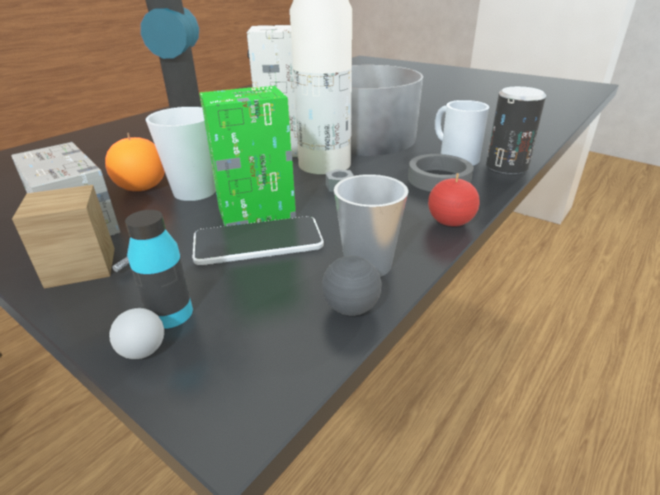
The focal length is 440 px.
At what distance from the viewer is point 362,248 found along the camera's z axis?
455 millimetres

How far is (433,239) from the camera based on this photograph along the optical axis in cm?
54.4

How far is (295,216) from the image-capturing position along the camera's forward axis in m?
0.595

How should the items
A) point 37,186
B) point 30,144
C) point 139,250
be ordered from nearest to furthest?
point 139,250
point 37,186
point 30,144

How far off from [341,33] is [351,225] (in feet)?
1.066

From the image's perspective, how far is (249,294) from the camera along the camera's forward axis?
459 millimetres

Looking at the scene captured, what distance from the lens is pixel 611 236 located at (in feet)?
7.082

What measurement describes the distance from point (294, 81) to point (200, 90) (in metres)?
3.062

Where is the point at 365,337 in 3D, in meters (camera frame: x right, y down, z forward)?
(0.033, 0.082, 0.405)

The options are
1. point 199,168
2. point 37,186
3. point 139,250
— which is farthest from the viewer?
point 199,168

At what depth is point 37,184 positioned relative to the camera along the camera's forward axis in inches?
19.34

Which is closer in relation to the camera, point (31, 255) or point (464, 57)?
point (31, 255)

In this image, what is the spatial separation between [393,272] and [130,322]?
0.266 meters

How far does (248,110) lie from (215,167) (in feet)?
0.253

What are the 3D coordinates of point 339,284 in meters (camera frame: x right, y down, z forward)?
(0.009, 0.033, 0.398)

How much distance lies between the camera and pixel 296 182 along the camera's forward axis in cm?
69.2

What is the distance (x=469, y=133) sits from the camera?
0.706 meters

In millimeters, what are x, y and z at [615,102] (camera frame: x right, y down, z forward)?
(1861, -946, 2900)

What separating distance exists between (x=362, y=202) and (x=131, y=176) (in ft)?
1.156

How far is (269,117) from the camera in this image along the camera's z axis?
1.690ft

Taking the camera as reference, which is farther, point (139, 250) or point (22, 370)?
point (22, 370)

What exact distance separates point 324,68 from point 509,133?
0.292 m
